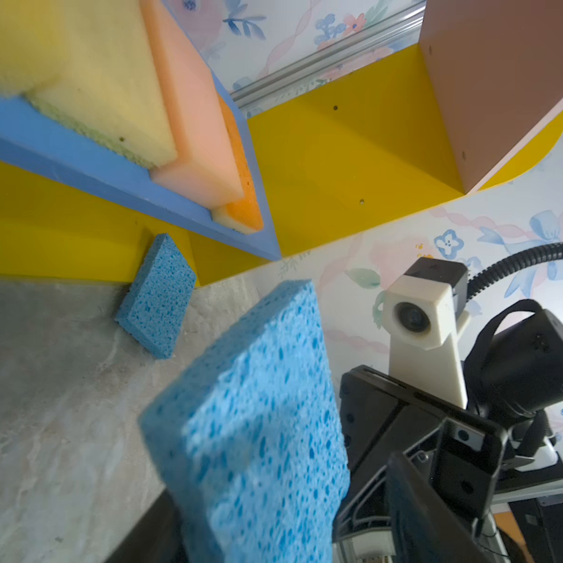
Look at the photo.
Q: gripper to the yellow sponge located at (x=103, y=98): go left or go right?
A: Left
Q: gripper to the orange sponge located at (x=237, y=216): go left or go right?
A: Left
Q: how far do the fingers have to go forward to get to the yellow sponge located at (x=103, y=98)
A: 8.8 centimetres
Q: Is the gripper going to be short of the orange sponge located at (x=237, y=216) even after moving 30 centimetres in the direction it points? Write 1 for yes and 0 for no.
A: 0
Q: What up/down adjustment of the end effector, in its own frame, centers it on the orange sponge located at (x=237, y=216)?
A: 2.1 centimetres up
